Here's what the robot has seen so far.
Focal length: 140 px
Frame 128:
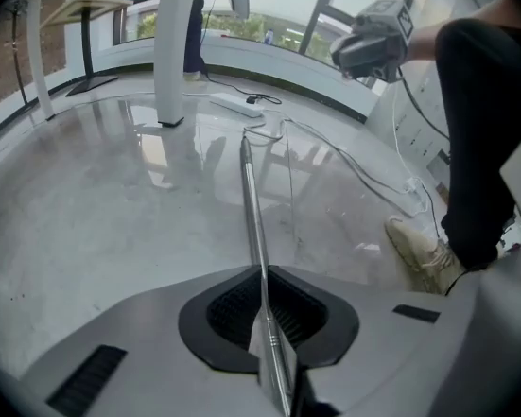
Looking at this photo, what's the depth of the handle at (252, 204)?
Around 205 millimeters

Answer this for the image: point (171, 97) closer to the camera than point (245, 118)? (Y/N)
Y

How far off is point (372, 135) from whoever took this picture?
Around 925 millimeters

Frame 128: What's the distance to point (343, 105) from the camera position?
Around 1111 millimeters

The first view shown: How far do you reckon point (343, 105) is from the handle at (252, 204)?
Around 1605 millimeters

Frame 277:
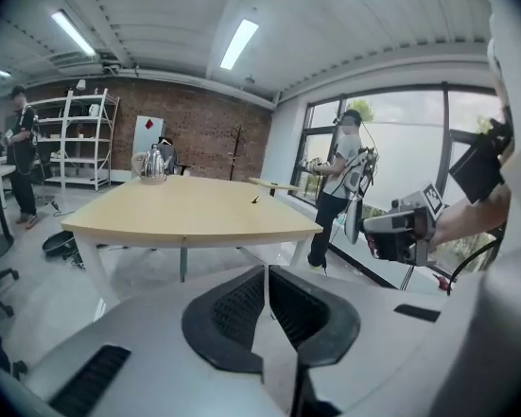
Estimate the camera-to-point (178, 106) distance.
Around 2388 millimeters

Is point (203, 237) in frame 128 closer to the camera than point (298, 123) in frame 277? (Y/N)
Y

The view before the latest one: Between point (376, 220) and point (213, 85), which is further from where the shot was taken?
Point (213, 85)

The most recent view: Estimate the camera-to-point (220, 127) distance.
Around 2940 millimeters

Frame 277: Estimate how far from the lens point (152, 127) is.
Around 1960 millimeters

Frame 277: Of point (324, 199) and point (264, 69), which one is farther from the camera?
Point (264, 69)

